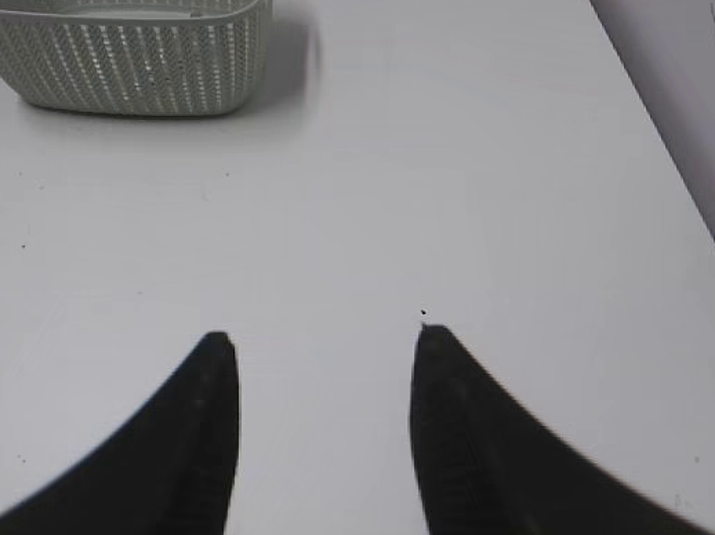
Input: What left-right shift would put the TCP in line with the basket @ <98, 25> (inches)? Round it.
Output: 5in left
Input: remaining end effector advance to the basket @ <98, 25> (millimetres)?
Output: 332mm
